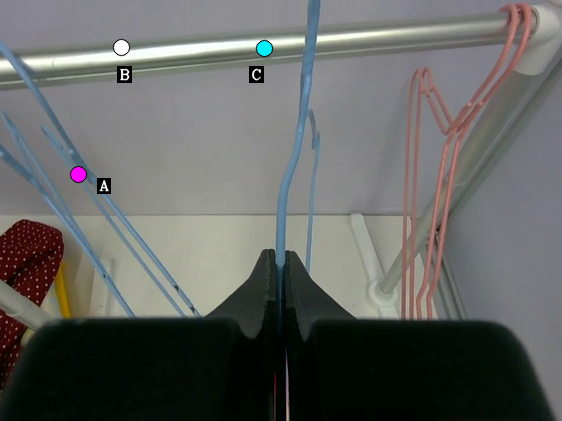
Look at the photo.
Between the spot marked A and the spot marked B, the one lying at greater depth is the spot marked A.
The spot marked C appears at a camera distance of 7.7 inches.
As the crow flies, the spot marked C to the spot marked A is 23.2 inches.
